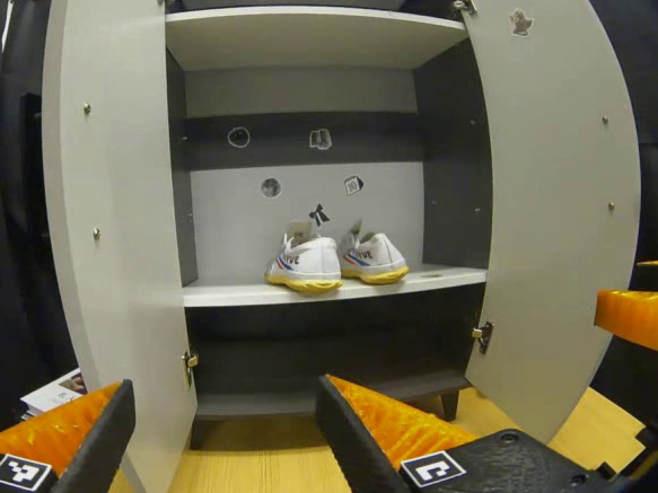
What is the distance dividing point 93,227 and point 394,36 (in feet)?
1.803

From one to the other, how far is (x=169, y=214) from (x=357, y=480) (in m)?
0.376

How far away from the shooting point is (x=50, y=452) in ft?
0.215

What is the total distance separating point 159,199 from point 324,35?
397 mm

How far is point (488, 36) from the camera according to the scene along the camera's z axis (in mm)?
413

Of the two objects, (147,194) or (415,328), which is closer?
(147,194)

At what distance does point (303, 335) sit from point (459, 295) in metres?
0.320

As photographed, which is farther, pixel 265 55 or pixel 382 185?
pixel 382 185

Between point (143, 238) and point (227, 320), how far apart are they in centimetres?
44.5

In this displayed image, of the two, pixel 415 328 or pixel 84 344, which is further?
pixel 415 328

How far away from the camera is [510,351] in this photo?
456 millimetres

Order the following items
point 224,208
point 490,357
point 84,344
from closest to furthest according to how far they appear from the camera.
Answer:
point 84,344 < point 490,357 < point 224,208

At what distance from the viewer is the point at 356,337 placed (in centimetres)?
70.8

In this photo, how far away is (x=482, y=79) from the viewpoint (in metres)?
0.467

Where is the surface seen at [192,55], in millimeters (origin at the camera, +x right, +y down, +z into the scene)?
(-217, -379, 512)

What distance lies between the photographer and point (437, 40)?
502mm

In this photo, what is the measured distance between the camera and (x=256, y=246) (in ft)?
2.353

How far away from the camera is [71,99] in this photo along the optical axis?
0.157 metres

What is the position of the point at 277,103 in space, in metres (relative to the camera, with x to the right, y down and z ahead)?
(-0.091, -0.322, 0.659)

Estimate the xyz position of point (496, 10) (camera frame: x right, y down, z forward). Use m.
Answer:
(0.277, -0.367, 0.375)

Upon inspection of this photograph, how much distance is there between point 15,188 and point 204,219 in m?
0.541

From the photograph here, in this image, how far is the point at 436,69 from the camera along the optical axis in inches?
23.76

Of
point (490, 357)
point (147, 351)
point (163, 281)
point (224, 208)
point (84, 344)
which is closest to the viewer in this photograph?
point (84, 344)
